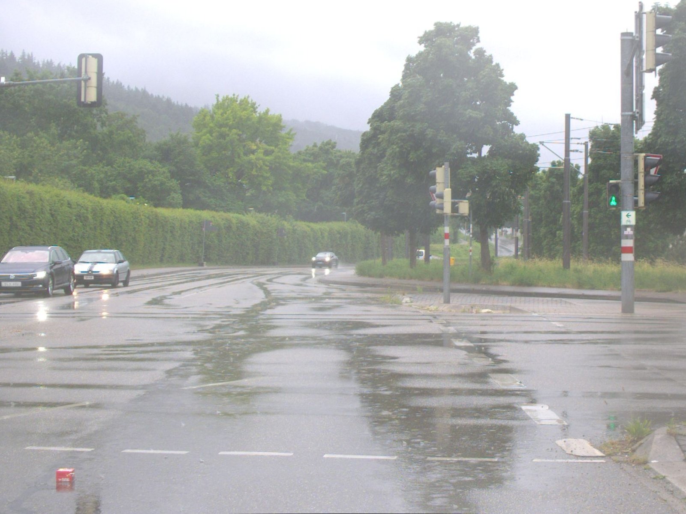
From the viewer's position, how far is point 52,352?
19.2 meters

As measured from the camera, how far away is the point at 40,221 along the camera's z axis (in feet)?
205

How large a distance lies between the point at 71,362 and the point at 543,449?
8459 millimetres

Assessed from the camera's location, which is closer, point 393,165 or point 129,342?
point 129,342

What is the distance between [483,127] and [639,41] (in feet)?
68.1

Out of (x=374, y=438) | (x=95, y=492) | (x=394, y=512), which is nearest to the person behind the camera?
(x=394, y=512)

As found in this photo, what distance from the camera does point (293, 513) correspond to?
26.6ft

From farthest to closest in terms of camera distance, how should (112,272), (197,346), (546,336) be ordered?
(112,272) → (546,336) → (197,346)

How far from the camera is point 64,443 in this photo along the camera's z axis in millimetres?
10648

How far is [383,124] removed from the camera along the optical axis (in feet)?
211

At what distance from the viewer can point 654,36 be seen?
31.7 meters

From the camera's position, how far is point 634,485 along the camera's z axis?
354 inches

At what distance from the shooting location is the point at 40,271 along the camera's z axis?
41.8 metres

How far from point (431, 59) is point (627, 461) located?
4493 centimetres

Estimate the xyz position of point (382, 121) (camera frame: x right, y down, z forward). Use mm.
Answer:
(1777, -6034, 65487)

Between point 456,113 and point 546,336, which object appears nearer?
point 546,336

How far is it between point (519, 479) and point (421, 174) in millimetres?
43790

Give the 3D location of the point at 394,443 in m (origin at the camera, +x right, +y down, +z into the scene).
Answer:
(0.38, 1.36, 10.77)

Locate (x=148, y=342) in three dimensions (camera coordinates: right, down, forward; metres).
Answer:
(-2.79, 1.21, 21.16)

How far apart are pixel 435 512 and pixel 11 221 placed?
168 feet

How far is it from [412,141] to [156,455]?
141 ft

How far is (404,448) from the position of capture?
34.3 feet

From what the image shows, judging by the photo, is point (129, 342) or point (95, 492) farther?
point (129, 342)
